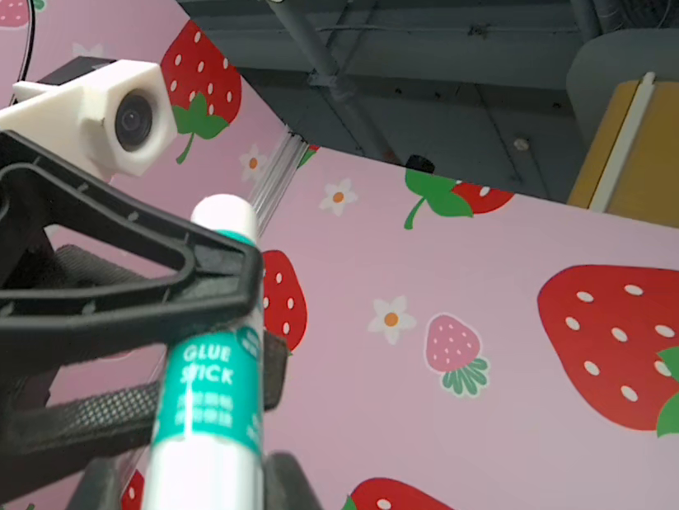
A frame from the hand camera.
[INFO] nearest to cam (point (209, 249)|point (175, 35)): point (209, 249)
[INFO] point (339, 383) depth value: 0.769 m
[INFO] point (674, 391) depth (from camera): 0.635 m
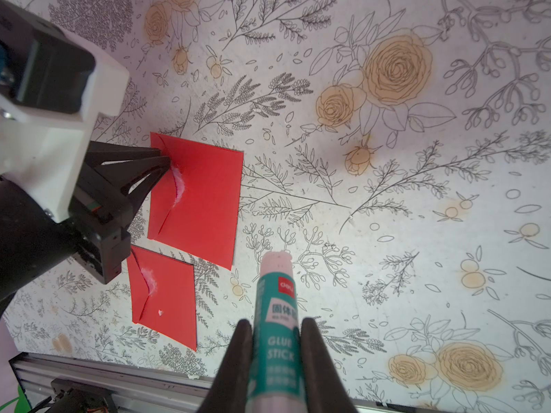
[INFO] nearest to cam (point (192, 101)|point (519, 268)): point (519, 268)
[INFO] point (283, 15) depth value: 0.161 m
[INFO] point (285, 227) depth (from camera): 0.198 m
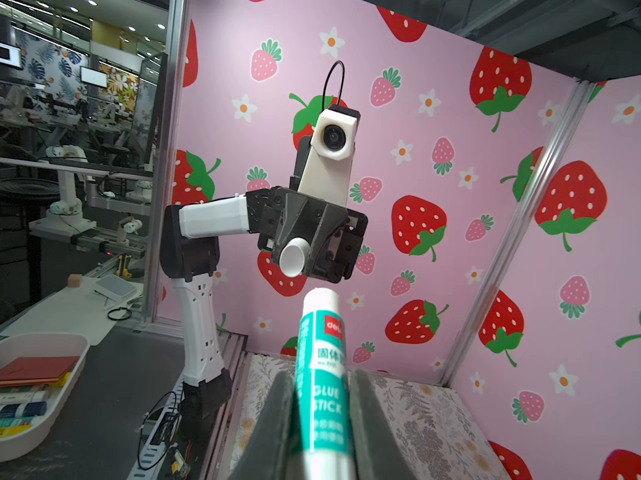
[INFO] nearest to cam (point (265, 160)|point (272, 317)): point (265, 160)
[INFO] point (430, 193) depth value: 0.766 m
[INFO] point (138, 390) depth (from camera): 0.603 m
